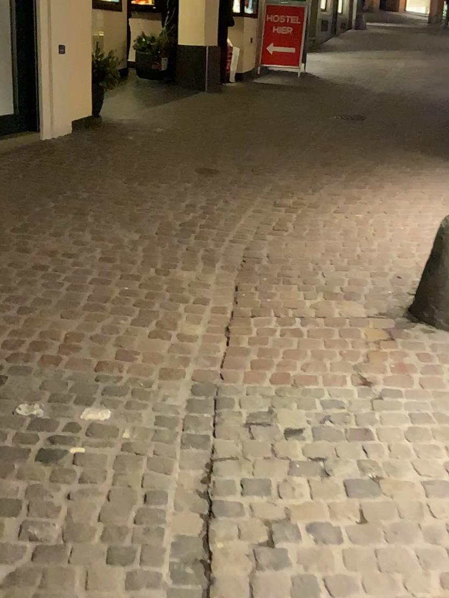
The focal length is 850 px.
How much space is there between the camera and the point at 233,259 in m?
4.35

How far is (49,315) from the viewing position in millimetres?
3557

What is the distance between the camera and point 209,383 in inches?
121

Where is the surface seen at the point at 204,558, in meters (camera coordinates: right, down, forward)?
(-0.05, 0.65, 2.15)

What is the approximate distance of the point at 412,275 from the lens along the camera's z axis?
13.8 ft

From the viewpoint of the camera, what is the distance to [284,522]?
230 cm

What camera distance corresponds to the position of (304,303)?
3.80m

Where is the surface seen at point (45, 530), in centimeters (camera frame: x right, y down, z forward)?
(-46, 60, 221)

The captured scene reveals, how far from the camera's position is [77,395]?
2908mm

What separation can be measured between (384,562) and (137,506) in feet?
2.22

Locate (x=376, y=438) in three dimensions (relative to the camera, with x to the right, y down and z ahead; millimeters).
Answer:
(486, 447, 2713)

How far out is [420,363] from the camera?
3.23 metres

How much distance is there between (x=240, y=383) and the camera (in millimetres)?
3071
